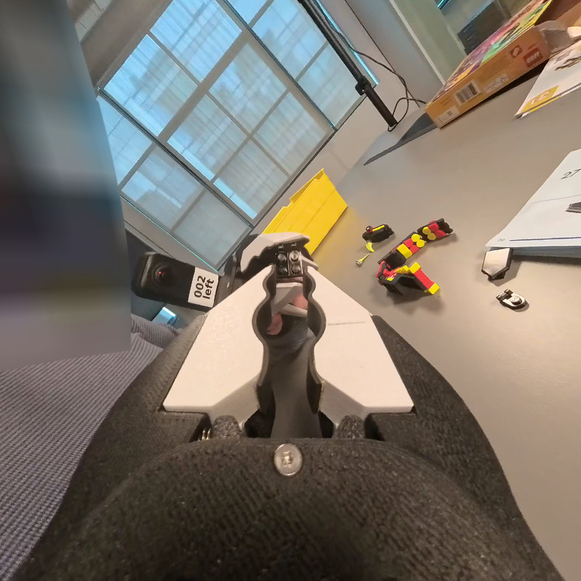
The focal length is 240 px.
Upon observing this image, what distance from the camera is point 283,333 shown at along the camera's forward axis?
0.293 meters

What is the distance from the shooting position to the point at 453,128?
396 mm

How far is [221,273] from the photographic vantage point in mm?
3062

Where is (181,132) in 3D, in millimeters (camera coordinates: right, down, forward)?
(-1206, -1737, 2688)

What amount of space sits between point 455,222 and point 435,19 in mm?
3759

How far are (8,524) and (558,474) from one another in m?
0.256

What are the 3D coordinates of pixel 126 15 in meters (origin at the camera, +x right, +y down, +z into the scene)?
(-1.512, -2.525, 2.241)

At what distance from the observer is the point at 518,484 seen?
10.2 cm

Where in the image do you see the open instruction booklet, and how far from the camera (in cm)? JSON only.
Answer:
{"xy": [550, 220], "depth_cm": 15.8}

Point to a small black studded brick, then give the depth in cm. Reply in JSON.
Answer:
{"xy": [289, 262], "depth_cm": 15.1}

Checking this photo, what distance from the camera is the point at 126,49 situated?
7.854 ft

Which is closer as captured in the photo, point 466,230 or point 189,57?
point 466,230

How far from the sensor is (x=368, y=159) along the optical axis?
74.9 centimetres

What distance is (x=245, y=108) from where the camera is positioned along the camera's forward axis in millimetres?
2756

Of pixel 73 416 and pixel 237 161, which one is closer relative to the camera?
pixel 73 416

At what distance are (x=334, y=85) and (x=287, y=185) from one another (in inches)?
49.76

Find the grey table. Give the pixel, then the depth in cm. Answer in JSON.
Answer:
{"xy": [471, 377], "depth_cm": 14.1}

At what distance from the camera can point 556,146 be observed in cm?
20.4

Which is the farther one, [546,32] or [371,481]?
[546,32]
